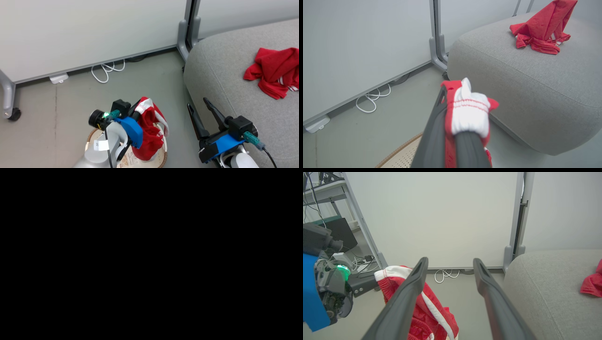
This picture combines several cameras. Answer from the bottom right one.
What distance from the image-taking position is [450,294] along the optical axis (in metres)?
0.74

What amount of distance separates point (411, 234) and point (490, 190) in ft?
1.81

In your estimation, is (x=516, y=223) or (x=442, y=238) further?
(x=442, y=238)

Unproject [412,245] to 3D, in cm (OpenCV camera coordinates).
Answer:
(-28.2, -6.7, 82.4)

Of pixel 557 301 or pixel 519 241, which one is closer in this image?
pixel 557 301

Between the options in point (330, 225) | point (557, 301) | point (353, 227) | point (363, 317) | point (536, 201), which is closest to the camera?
point (557, 301)

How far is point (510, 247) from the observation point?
2.368 feet

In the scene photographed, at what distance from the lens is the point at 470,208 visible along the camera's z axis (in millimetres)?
641

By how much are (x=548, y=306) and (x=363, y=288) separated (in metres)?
0.36

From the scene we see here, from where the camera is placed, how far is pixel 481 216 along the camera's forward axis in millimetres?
655

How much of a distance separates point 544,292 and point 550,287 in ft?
0.08

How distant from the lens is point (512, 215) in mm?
628

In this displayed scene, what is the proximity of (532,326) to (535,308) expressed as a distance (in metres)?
0.04

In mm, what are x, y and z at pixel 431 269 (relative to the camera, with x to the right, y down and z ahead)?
(-161, 110, 911)

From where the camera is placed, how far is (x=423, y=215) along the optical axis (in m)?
0.70

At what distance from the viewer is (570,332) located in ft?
0.62

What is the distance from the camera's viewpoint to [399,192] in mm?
652

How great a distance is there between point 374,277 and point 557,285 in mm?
399

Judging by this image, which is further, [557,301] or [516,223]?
[516,223]

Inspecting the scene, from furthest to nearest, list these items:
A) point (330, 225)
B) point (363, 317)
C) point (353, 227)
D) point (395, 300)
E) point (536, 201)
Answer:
point (353, 227), point (330, 225), point (363, 317), point (536, 201), point (395, 300)

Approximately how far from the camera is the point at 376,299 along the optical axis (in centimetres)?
77.4

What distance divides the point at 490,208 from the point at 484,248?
251 millimetres

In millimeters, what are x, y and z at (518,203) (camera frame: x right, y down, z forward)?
(357, -274, 596)
